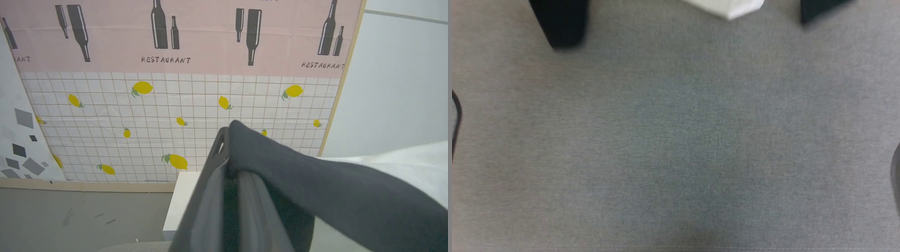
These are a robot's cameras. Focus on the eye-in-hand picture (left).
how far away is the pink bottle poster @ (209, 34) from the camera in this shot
589 mm

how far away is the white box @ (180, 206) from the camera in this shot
663 mm

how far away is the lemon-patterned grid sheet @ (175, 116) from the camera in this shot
708 mm

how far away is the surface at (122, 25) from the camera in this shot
561 mm

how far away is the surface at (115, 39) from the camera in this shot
577 mm

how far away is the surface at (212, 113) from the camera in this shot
712 mm

